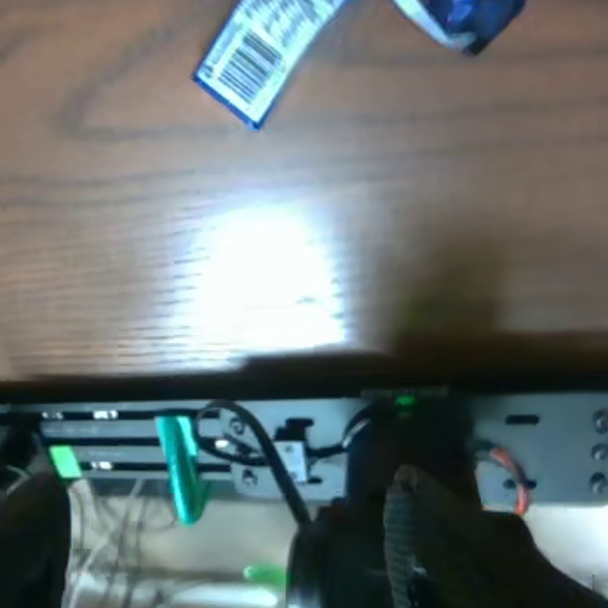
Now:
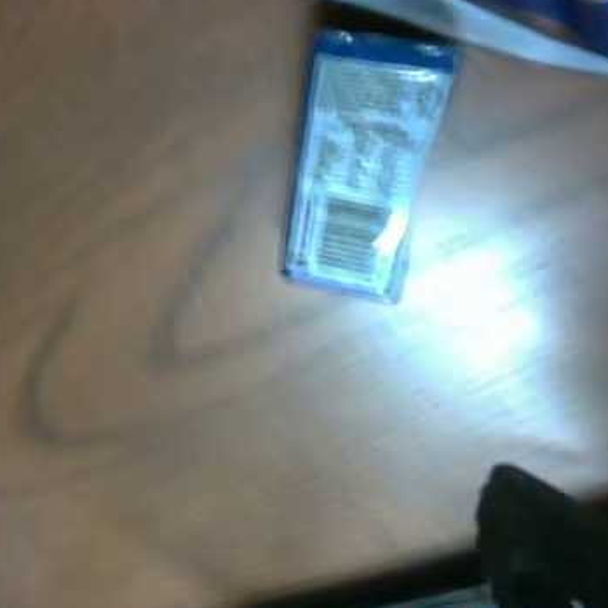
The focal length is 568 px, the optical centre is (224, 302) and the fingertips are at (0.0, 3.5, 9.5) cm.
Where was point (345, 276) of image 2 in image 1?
[233, 94]
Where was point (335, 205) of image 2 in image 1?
[248, 40]
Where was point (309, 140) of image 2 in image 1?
out of view
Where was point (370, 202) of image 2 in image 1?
[271, 47]
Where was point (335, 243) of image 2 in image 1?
[237, 68]
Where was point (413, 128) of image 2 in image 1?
[318, 6]
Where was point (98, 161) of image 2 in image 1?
out of view
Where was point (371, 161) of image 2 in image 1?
[285, 17]
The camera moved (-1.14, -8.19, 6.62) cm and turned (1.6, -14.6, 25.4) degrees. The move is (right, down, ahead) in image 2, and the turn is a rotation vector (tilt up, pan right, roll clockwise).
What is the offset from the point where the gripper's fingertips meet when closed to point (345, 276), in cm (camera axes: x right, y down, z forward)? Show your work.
In image 1: (233, 94)
Lens distortion: small
Without the rotation = (233, 94) rotated by (-1.6, 14.6, -25.4) degrees = (287, 93)
Shift in y = 93 − 276 = -183 px
Pixels from centre = 93 − 302 = -209 px
Depth = (focal length × move down − pixels from centre × move ahead) / shift = (568 × (-8.19) − (-209) × 6.62) / (-183) = (-4651.92 − (-1383.58)) / (-183) = -3268.34 / (-183) = 17.9 cm
Right of the camera = (x − centre x) × depth / focal length = (345 − 224) × 17.9 / 568 = 3.8 cm
Down from the camera = (y − centre y) × depth / focal length = (276 − 302) × 17.9 / 568 = -0.8 cm
Offset = (right, down, depth) − fingertips = (3.8, -0.8, 17.9) − (0.0, 3.5, 9.5) = (3.8, -4.3, 8.4) cm
Between the fingers? no
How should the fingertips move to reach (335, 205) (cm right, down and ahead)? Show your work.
In image 1: (248, 40)
Lens distortion: small
Without the rotation = (248, 40) rotated by (-1.6, 14.6, -25.4) degrees = (277, 38)
Shift in y = 38 − 205 = -167 px
Pixels from centre = 38 − 302 = -264 px
Depth = (focal length × move down − pixels from centre × move ahead) / shift = (568 × (-8.19) − (-264) × 6.62) / (-167) = (-4651.92 − (-1747.68)) / (-167) = -2904.24 / (-167) = 17.4 cm
Right of the camera = (x − centre x) × depth / focal length = (335 − 224) × 17.4 / 568 = 3.4 cm
Down from the camera = (y − centre y) × depth / focal length = (205 − 302) × 17.4 / 568 = -3.0 cm
Offset = (right, down, depth) − fingertips = (3.4, -3.0, 17.4) − (0.0, 3.5, 9.5) = (3.4, -6.5, 7.9) cm
Between the fingers? no
